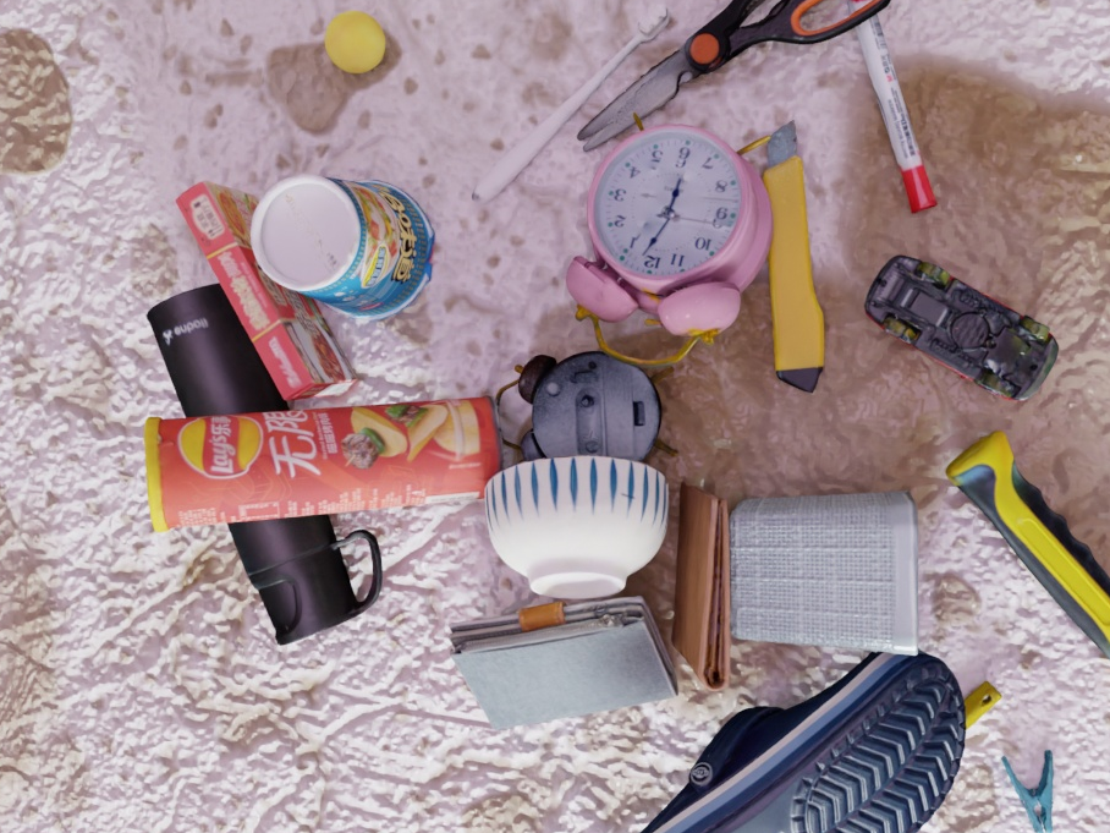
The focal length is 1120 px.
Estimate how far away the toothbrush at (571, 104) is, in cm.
74.4
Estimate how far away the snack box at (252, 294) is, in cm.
75.5
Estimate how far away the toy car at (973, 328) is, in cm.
69.4
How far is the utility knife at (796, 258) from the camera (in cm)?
72.4
